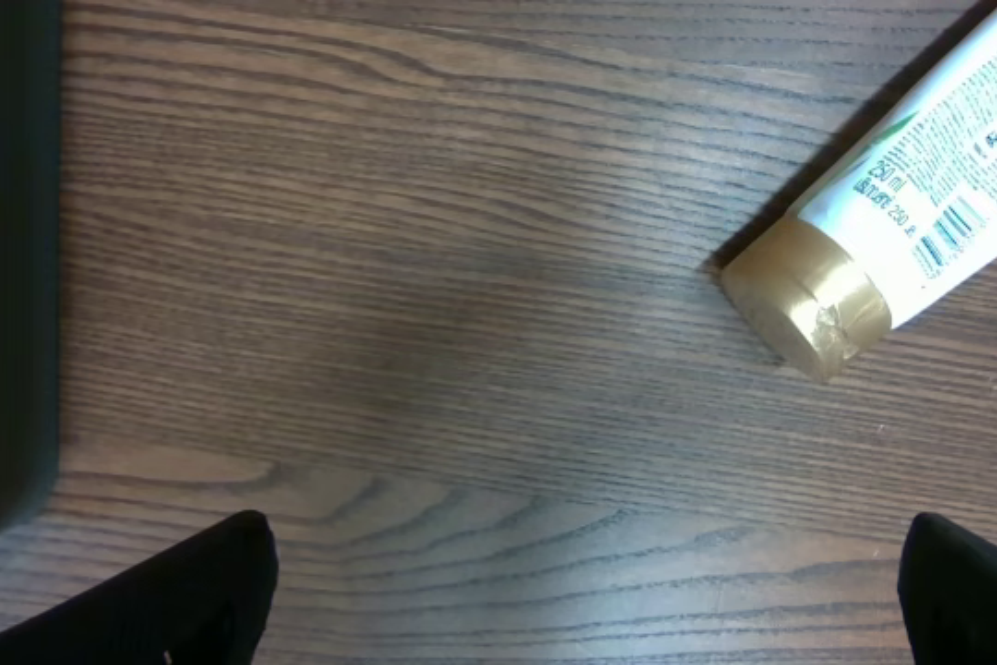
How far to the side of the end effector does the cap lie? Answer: Right: 6.5 cm
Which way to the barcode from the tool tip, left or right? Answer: Right
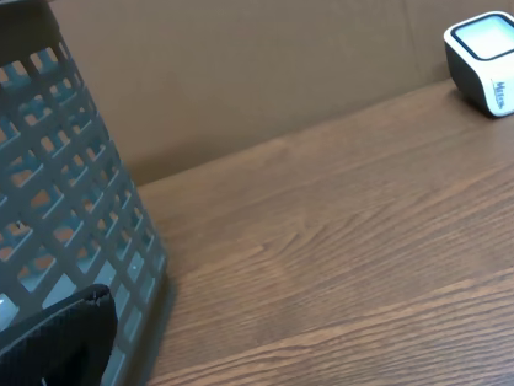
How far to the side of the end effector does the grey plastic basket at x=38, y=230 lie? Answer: Left: 15.8 cm
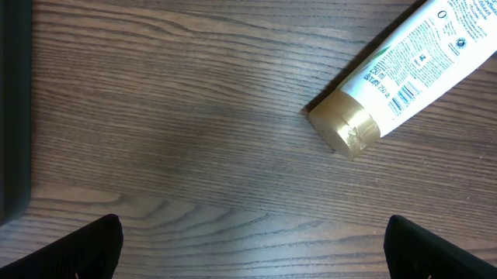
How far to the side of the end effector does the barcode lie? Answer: Right: 10.4 cm
